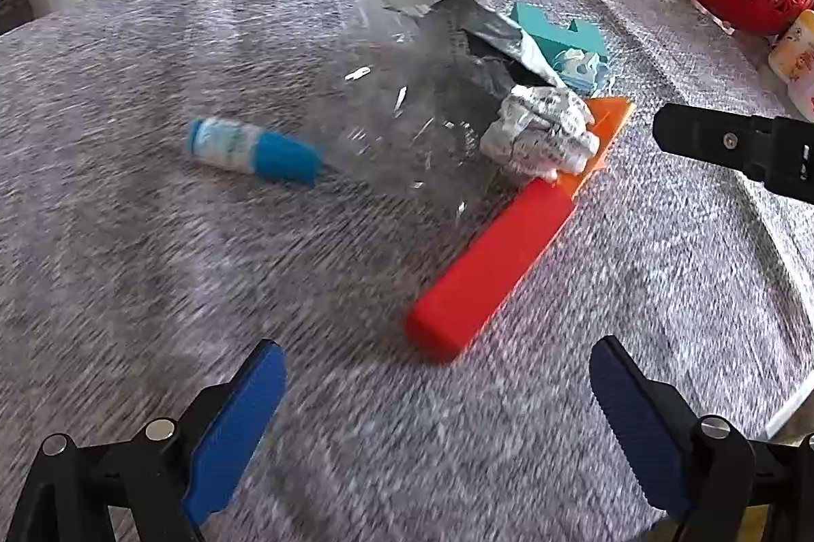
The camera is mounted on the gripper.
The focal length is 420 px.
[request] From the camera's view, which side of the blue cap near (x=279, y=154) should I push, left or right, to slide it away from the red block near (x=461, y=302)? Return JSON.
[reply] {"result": "right"}
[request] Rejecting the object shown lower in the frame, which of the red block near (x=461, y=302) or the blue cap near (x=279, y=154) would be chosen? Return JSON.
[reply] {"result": "the blue cap"}
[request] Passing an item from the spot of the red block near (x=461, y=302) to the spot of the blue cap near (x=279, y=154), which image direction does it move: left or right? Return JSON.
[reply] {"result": "left"}
